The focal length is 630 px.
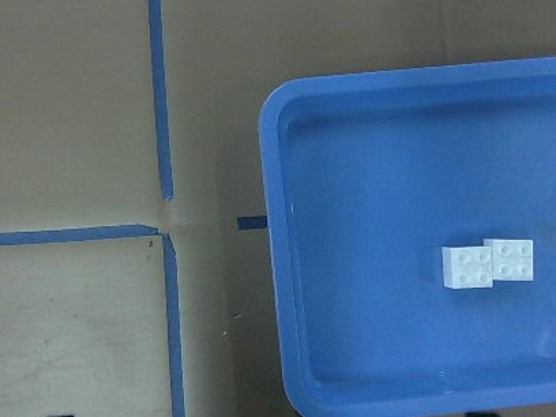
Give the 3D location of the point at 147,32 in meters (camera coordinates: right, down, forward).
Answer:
(-0.106, -0.144, 0.505)

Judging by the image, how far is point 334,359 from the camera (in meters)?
0.516

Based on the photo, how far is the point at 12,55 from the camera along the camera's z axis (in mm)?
493

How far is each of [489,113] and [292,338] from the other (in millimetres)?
245

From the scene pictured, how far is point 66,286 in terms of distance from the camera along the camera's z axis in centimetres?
49.4

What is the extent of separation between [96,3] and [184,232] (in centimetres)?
20.0

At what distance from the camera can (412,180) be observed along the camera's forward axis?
525 millimetres

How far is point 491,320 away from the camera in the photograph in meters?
0.531

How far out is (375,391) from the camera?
505mm

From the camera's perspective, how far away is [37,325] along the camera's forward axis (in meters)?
0.491

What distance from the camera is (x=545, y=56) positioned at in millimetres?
541

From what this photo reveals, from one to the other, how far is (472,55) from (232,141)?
0.691ft

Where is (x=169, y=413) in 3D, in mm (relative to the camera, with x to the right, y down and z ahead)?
(-86, 163, 501)

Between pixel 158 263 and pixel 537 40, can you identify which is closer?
pixel 158 263

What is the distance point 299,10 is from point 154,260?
236 mm

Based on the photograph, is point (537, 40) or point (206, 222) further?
point (537, 40)

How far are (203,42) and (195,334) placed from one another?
0.236 m

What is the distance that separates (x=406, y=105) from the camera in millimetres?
524

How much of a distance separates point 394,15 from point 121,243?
0.954 feet

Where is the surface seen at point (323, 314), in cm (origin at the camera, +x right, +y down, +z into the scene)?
(3.6, 8.5, 51.5)

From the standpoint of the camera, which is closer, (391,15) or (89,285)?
(89,285)
